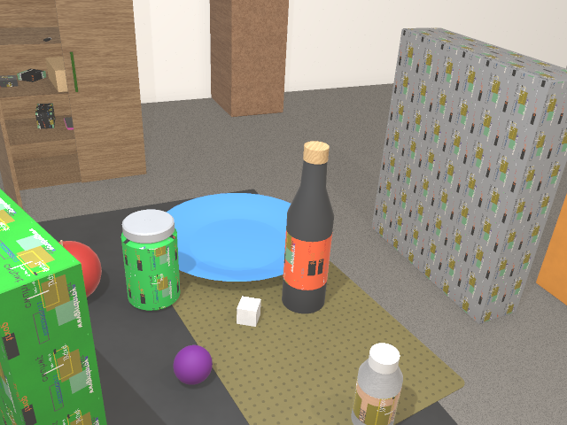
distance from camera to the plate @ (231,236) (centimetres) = 87.7
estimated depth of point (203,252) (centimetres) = 83.4
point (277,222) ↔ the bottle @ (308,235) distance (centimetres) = 25.6
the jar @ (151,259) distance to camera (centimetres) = 67.1
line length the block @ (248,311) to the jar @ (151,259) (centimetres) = 13.7
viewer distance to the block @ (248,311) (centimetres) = 68.8
